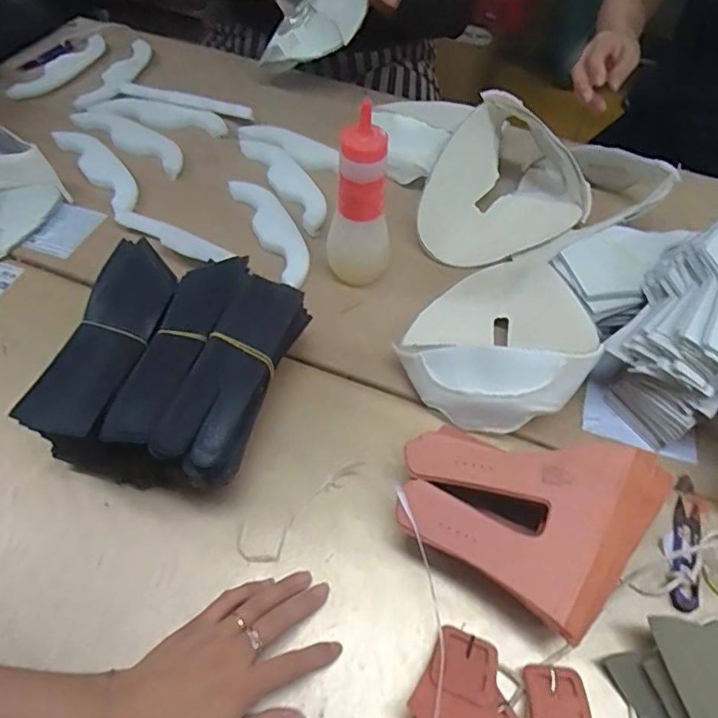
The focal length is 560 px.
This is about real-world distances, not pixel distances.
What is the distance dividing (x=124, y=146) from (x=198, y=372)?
46.7 cm

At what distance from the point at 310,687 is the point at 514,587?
0.168 metres

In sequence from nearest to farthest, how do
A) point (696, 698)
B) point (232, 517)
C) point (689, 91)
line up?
point (696, 698) < point (232, 517) < point (689, 91)

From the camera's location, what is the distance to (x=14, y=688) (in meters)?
0.346

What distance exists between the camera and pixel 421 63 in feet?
3.523

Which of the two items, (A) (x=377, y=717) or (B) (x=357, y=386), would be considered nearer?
(A) (x=377, y=717)

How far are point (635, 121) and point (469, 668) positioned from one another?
38.64 inches

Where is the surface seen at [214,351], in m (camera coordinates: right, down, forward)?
(-0.123, -0.006, 0.479)

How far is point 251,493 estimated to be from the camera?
0.498m

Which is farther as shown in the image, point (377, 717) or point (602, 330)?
point (602, 330)

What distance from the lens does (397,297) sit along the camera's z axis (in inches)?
24.91

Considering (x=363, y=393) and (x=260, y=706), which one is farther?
(x=363, y=393)

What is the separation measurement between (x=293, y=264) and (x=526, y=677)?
46.0 cm

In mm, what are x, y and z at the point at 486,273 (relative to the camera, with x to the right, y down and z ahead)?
(149, -100, 653)

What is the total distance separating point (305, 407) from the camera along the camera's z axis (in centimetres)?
55.1

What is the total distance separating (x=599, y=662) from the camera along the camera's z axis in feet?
1.379

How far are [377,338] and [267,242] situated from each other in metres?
0.185

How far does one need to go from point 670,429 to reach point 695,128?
0.692 metres

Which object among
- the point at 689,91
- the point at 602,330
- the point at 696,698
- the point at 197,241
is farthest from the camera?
the point at 689,91

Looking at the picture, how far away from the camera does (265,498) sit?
1.629 feet

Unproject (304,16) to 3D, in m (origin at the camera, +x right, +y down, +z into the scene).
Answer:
(-0.077, -0.489, 0.802)

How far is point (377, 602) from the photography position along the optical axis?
1.465ft

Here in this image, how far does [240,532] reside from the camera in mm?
477
